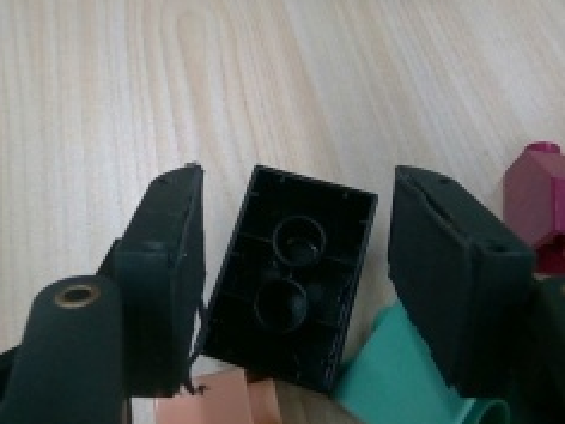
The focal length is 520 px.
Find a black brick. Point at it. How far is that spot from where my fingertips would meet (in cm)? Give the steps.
Where the fingertips would meet: at (293, 212), depth ≈ 11.2 cm
Black brick: at (293, 274), depth ≈ 12.3 cm
Forward = object depth − fingertip depth = 12.3 − 11.2 = 1.1 cm
Right of the fingertips ≈ 0.1 cm
Down from the fingertips ≈ 1.6 cm
Total distance = √(forward² + right² + down²) = √(1.1² + 0.1² + 1.6²) = 1.9 cm
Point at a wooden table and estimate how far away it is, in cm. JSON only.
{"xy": [322, 15], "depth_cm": 18.1}
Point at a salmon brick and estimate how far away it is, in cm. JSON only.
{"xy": [211, 418], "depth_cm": 10.2}
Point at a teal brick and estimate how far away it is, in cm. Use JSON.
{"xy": [405, 389], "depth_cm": 10.9}
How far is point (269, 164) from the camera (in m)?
0.16
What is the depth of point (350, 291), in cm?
10.8
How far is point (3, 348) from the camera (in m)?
0.14
